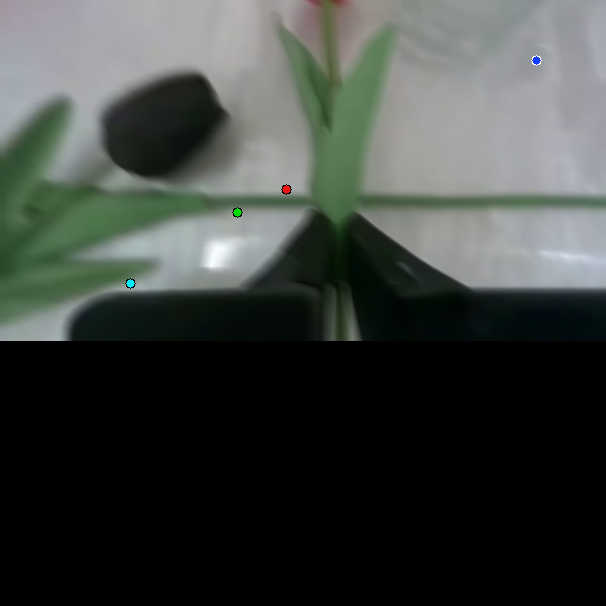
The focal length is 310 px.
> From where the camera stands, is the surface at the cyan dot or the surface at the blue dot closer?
the surface at the cyan dot
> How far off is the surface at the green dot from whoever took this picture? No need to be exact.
125 mm
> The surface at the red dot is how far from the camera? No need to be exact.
127 mm
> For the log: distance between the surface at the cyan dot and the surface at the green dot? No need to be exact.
47 mm
